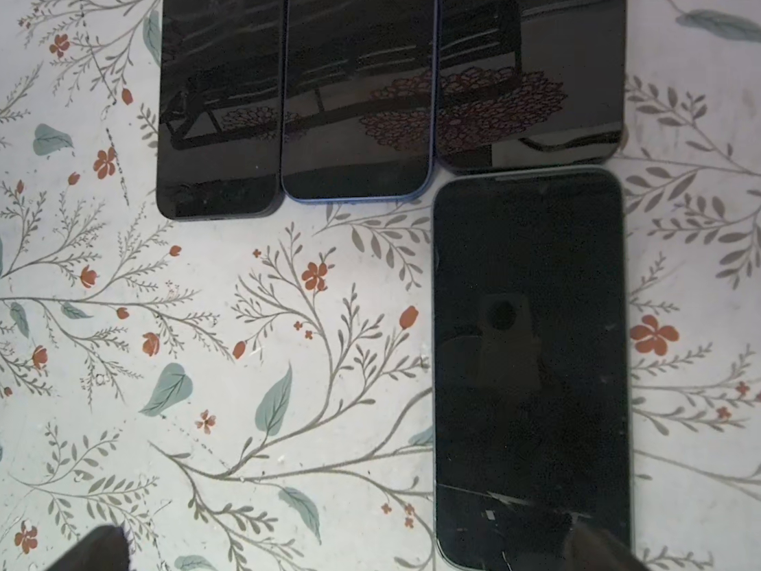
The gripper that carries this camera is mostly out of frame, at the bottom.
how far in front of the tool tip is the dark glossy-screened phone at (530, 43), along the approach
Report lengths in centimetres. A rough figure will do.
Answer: 15 centimetres ahead.
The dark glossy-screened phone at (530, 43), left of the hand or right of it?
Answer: Right.
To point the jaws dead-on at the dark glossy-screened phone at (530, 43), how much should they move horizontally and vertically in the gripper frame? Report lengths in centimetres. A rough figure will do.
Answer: It's 7 centimetres to the right and 9 centimetres up.
